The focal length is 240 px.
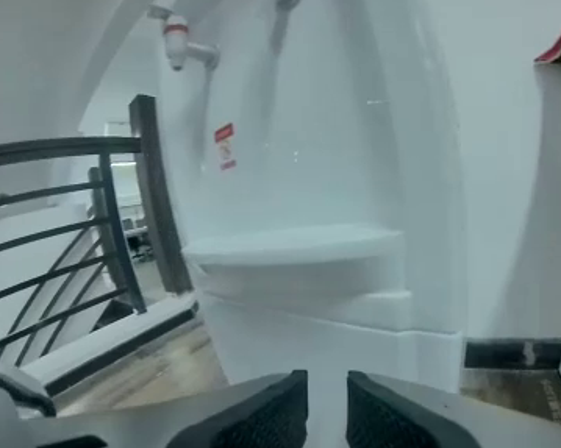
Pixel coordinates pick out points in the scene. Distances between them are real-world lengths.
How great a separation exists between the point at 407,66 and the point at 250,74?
14.9 cm

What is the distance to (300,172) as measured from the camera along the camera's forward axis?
0.588 feet

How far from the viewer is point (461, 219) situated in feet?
0.299

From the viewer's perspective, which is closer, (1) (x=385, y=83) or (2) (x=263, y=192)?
(1) (x=385, y=83)

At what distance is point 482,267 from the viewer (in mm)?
385

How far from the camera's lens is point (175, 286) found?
1.303 metres

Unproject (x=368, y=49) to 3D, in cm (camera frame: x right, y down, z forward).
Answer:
(4.9, -11.0, 12.5)

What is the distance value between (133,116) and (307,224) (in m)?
1.446

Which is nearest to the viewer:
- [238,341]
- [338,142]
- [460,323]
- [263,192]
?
[460,323]

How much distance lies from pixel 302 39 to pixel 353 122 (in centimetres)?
8.3

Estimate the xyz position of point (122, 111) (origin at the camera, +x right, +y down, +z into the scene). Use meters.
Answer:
(-2.326, -1.671, 3.155)

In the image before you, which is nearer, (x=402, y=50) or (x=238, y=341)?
(x=402, y=50)

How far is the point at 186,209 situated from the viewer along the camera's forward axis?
27.5 cm

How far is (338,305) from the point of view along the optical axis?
140 mm

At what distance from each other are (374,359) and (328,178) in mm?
128

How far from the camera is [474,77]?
1.173 feet

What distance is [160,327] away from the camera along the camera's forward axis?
106.4 centimetres
